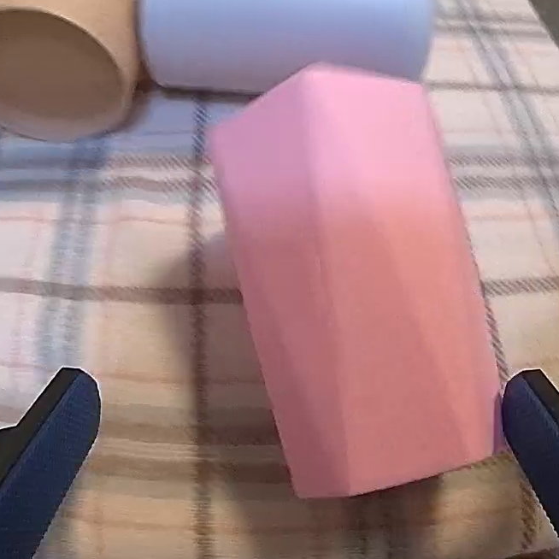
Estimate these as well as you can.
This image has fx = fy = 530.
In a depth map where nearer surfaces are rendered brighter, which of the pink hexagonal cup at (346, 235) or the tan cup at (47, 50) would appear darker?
the tan cup
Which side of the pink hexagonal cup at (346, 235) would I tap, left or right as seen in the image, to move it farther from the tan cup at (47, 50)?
left
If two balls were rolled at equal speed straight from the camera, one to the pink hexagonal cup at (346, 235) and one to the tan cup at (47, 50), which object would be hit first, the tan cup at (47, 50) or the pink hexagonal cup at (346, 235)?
the pink hexagonal cup
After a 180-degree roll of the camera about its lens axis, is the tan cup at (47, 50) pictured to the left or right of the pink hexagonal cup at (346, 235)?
right
